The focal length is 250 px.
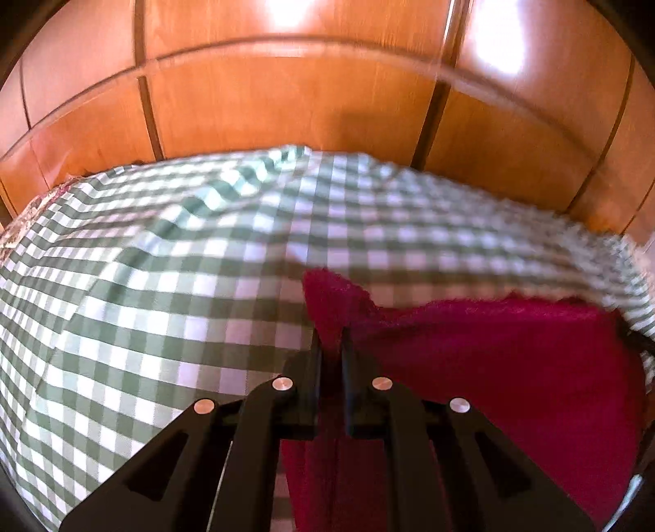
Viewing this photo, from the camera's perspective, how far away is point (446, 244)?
0.195 meters

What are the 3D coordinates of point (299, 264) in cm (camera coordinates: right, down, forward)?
(-1.7, -0.6, 16.9)

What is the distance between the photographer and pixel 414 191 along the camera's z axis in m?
0.255

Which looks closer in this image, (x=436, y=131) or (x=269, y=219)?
(x=269, y=219)

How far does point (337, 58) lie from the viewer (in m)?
0.210

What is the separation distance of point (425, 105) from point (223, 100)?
0.261m

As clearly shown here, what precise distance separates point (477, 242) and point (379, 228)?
3.81 inches

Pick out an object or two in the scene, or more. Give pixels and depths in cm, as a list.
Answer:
- crimson fabric garment [491, 360]: 12.1 cm
- glossy orange-brown wooden wall panels [287, 102]: 25.9 cm
- magenta cloth [512, 360]: 11.9 cm
- green-and-white checked bed cover [164, 287]: 14.7 cm

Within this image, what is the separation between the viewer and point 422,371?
0.391 ft

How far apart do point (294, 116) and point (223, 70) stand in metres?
0.117

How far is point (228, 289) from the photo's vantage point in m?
0.151

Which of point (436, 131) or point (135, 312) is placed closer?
point (135, 312)

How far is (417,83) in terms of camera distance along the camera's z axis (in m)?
0.224

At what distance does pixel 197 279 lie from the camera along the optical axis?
153 mm

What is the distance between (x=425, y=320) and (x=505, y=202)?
0.305 metres

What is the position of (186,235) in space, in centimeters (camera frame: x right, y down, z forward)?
(-10.7, -2.9, 17.2)

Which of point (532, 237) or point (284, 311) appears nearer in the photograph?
point (284, 311)

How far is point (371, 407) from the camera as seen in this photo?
0.222 ft
